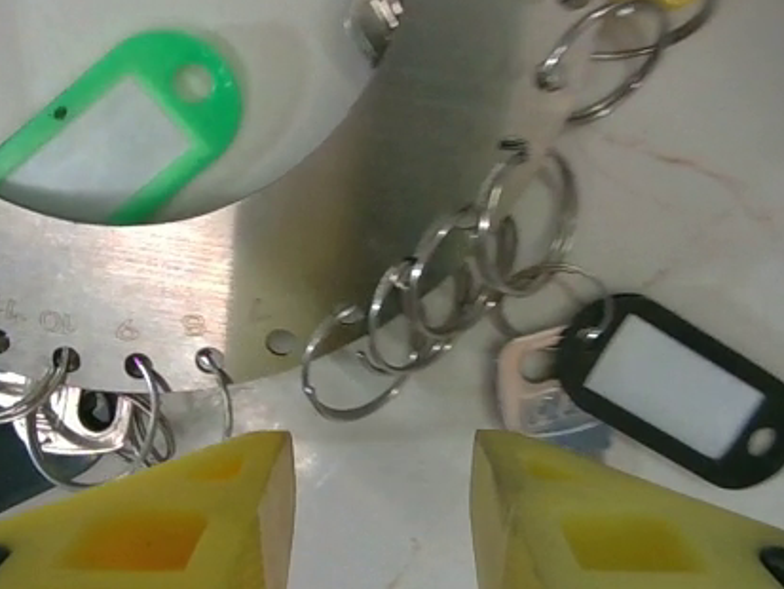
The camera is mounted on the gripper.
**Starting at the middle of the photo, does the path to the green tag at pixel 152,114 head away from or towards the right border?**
away from

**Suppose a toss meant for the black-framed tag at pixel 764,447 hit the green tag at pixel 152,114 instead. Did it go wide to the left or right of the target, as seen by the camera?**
left

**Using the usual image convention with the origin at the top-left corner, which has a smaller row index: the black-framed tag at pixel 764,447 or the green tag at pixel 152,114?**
the green tag

